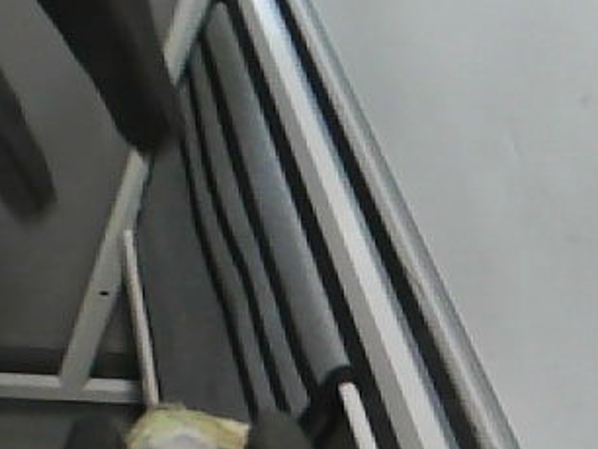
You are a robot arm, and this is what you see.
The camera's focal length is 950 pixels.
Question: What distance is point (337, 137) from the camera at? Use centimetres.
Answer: 58.9 centimetres.

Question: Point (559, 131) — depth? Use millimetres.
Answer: 397 millimetres.

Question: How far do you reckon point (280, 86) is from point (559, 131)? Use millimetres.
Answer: 278 millimetres.

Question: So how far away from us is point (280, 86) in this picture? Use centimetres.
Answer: 64.4 centimetres.

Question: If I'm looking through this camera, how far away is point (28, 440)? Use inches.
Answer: 47.3 inches.

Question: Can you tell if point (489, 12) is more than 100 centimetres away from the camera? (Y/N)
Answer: N.

